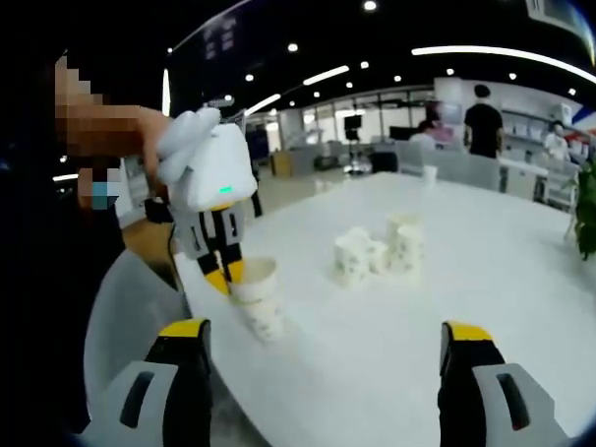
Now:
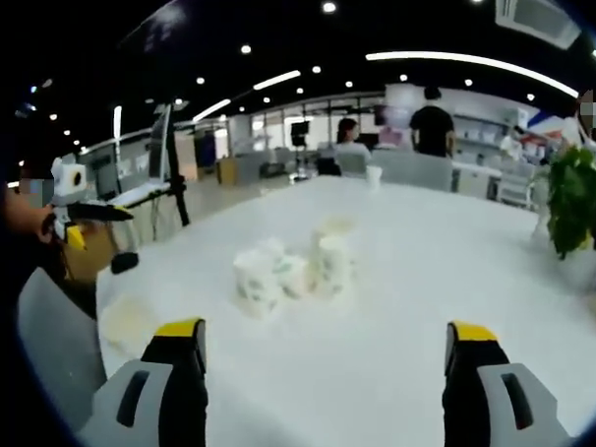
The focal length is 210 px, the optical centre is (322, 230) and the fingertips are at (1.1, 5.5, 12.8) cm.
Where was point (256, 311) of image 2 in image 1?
[348, 281]
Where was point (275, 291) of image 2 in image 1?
[364, 266]
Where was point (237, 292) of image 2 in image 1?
[335, 265]
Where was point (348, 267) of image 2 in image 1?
[417, 251]
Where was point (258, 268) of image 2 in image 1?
[354, 247]
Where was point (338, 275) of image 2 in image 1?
[410, 256]
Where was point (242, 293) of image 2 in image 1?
[340, 266]
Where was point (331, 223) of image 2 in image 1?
[399, 216]
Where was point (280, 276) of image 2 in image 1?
[368, 255]
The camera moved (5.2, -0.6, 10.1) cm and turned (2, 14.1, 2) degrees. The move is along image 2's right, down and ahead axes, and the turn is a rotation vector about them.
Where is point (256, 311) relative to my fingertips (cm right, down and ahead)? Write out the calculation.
In image 1: (348, 281)
Lens distortion: too large to triangulate
Depth by eye ~ 27.3 cm
Right of the camera ~ -9.4 cm
Down from the camera ~ 11.6 cm
From the fingertips = (right, down, depth) - fingertips = (-9.4, 11.6, 27.3) - (1.1, 5.5, 12.8) = (-10.5, 6.1, 14.5) cm
Would closing now pinch that exact spot? no
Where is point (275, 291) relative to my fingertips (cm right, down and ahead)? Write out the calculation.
In image 1: (364, 266)
Lens distortion: too large to triangulate
Depth by eye ~ 27.4 cm
Right of the camera ~ -6.4 cm
Down from the camera ~ 8.5 cm
From the fingertips = (right, down, depth) - fingertips = (-6.4, 8.5, 27.4) - (1.1, 5.5, 12.8) = (-7.5, 3.0, 14.6) cm
Would closing now pinch that exact spot? no
